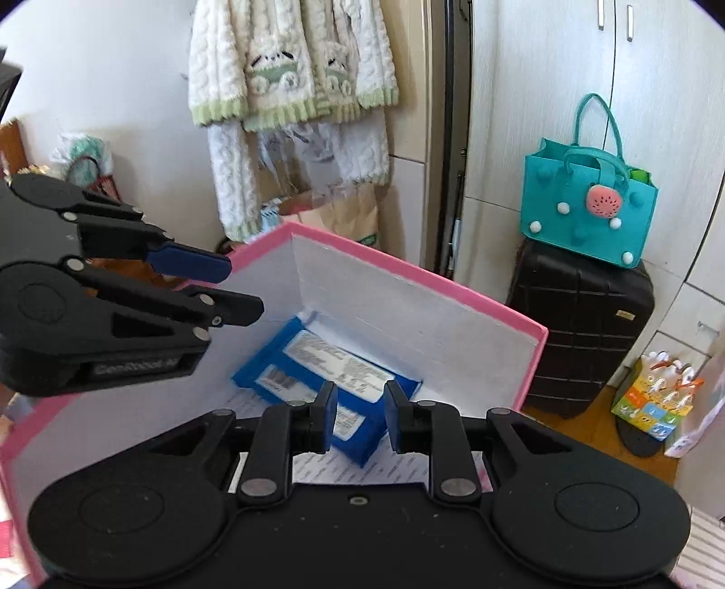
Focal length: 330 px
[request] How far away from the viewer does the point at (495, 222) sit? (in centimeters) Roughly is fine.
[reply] About 87 centimeters.
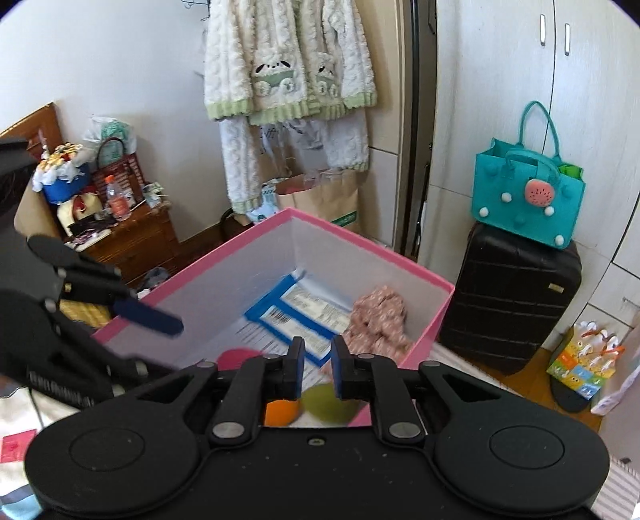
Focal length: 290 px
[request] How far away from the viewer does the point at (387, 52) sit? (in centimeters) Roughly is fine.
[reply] About 80 centimeters.
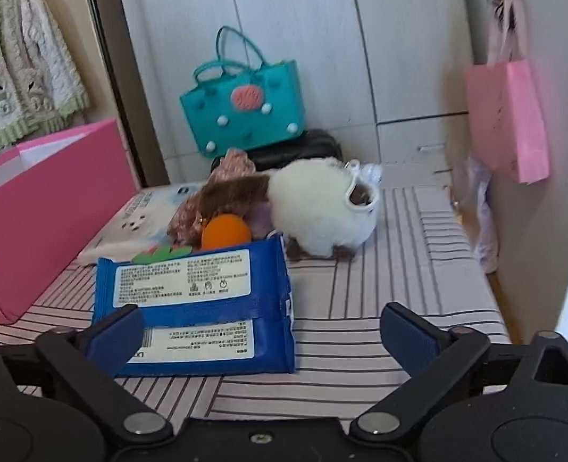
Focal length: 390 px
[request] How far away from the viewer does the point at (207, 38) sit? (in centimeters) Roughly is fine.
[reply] About 108 centimeters.
